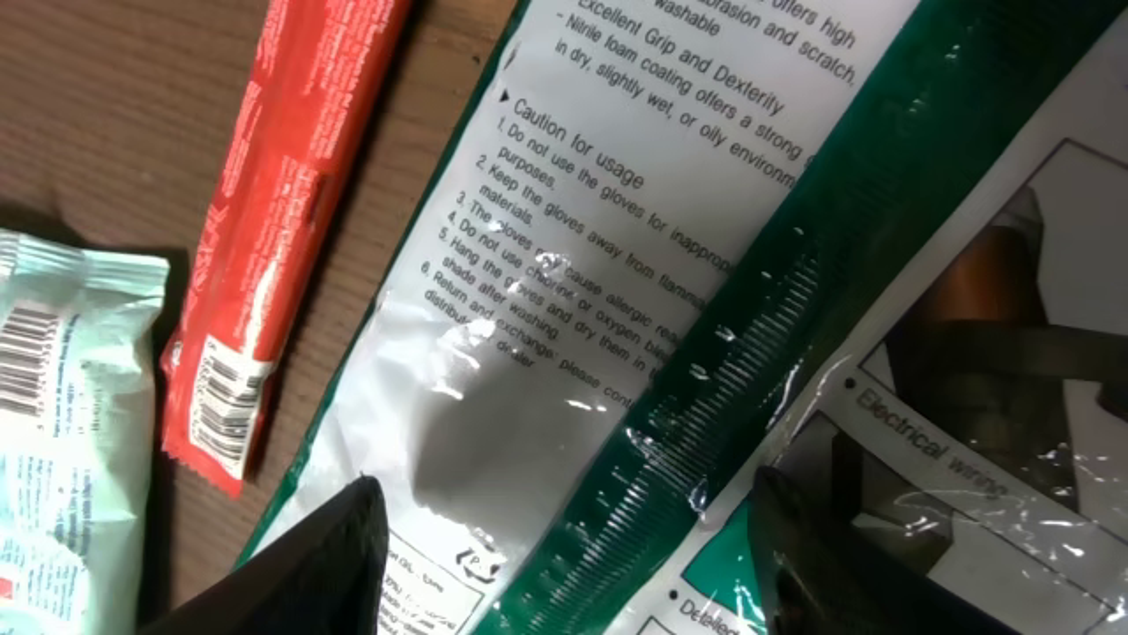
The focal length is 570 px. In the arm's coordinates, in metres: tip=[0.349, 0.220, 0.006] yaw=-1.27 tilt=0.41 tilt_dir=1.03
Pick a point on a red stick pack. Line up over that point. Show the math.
Red stick pack: at (326, 43)
Spot straight below the gripper: (563, 515)
Gap right in the picture ≈ -0.043 m
Gap up in the picture ≈ 0.081 m
Picture right, in the arm's axes = (cos(yaw), sin(yaw)) = (cos(-1.27), sin(-1.27)) = (0.296, -0.955)
Picture up, in the arm's axes = (-sin(yaw), cos(yaw)) = (0.955, 0.296)
Move = gap right × picture right + gap up × picture up = -0.043 × (0.296, -0.955) + 0.081 × (0.955, 0.296) = (0.065, 0.065) m
New position = tip + move = (0.349, 0.220) + (0.065, 0.065) = (0.414, 0.285) m
Distance to move = √(0.065² + 0.065²) = 0.092 m
Lined up before moving (within 0.02 m)? 0.092 ≥ 0.02, so no
